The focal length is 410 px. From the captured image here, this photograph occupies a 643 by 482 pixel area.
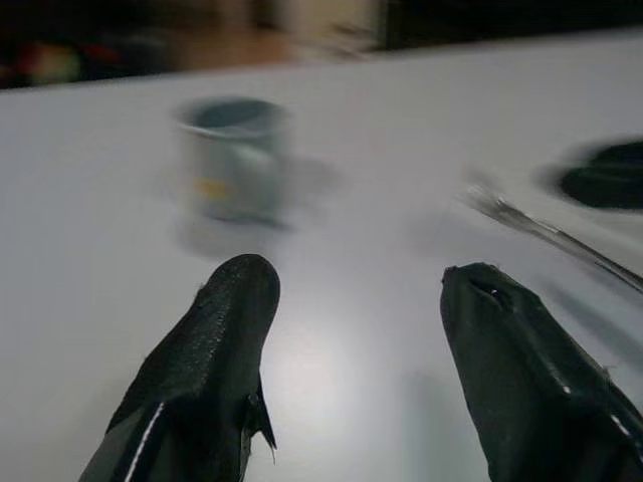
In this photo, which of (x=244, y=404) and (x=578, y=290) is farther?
(x=578, y=290)

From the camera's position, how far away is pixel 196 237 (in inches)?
13.05

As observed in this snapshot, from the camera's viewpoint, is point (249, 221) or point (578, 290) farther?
point (249, 221)

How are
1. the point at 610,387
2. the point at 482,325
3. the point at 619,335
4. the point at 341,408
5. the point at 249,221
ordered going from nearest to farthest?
the point at 610,387
the point at 482,325
the point at 341,408
the point at 619,335
the point at 249,221

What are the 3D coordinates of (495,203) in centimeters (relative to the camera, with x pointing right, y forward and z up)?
(15.2, 36.2, 3.5)

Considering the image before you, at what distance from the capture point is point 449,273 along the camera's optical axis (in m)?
0.098

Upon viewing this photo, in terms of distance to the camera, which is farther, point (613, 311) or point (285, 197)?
point (285, 197)

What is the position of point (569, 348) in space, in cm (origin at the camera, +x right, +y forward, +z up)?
(3.9, 6.5, -1.7)

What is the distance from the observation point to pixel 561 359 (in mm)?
63

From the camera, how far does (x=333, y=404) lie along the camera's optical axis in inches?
8.29

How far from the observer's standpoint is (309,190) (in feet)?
1.255

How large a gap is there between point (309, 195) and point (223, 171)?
9.2cm

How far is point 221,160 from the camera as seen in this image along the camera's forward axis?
30.5 centimetres

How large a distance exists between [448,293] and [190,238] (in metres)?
0.269

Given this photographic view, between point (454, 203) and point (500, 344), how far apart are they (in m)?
0.308

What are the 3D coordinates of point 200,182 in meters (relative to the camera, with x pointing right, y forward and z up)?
(-0.097, 0.324, 0.048)

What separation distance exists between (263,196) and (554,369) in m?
0.298

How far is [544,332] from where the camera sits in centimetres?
6.7

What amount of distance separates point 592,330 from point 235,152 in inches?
10.45

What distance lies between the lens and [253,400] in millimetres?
81

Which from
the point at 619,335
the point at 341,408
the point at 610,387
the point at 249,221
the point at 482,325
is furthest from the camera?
the point at 249,221

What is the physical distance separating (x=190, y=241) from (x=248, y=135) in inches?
3.82

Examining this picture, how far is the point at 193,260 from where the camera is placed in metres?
0.311
